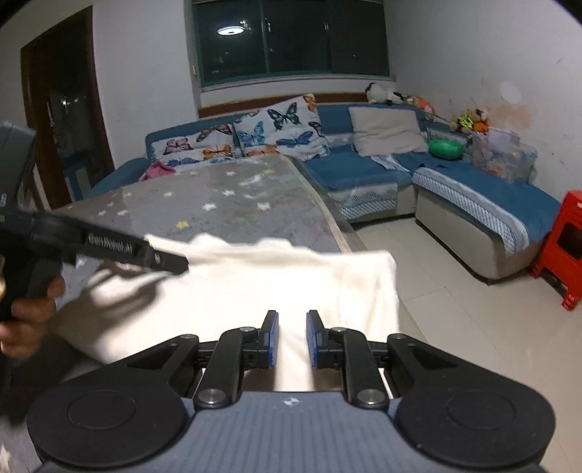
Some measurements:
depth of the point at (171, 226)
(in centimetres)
approx. 36 cm
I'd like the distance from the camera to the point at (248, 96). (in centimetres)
approx. 215 cm
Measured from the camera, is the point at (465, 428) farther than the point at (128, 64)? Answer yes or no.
no
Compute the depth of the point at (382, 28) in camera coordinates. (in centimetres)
approx. 215 cm
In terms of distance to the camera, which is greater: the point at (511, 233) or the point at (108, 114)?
the point at (108, 114)
